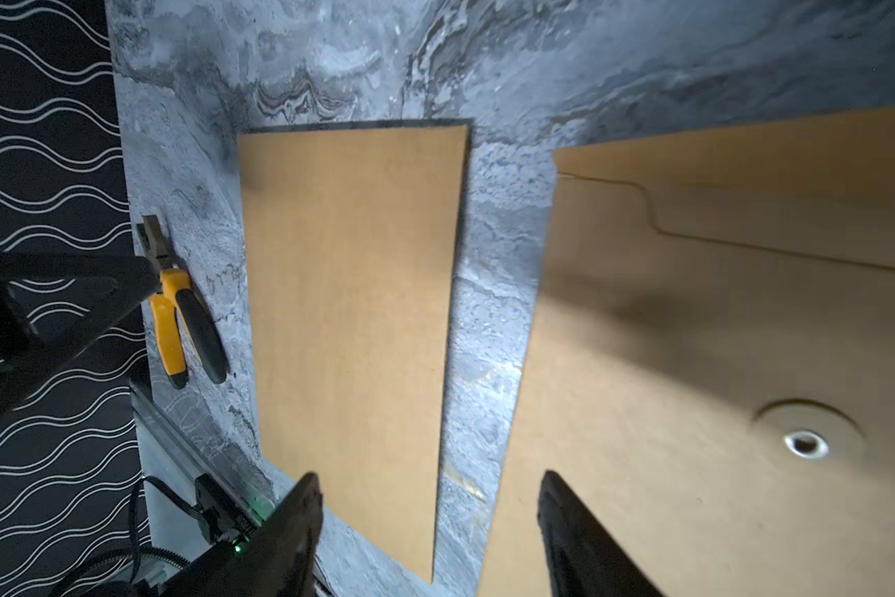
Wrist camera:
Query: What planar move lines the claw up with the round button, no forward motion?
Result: I'd say 110 mm right and 6 mm up.
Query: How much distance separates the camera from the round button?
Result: It's roughly 103 mm from the lens.
